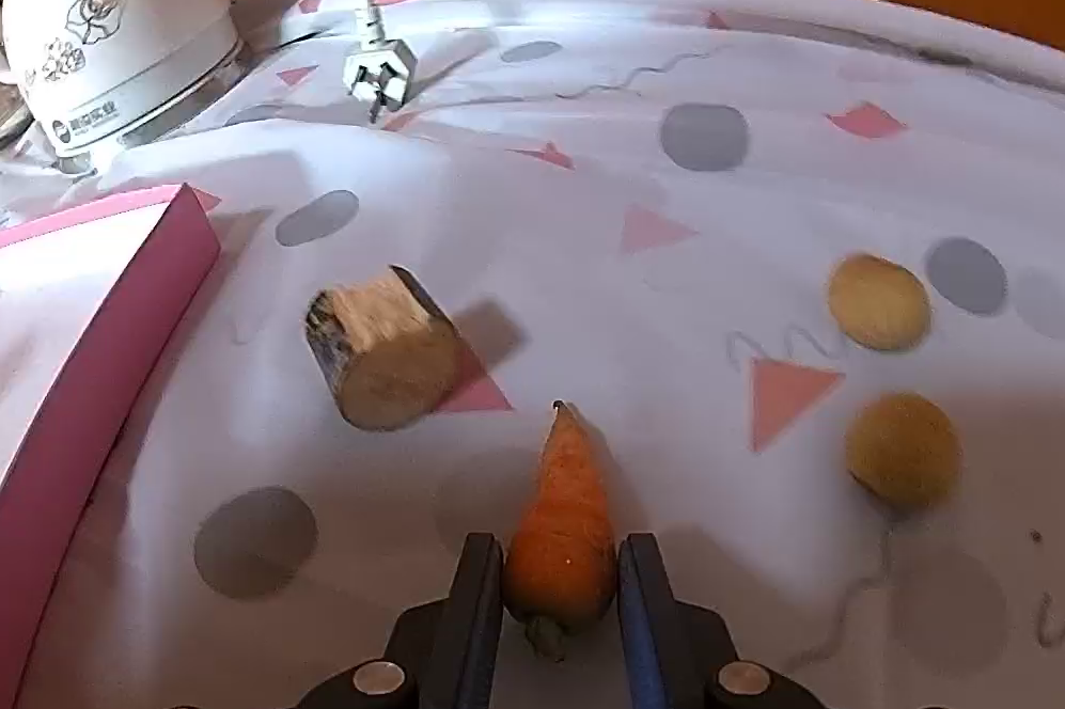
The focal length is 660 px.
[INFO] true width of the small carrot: 1.8 centimeters
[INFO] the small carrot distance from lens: 11.3 centimeters
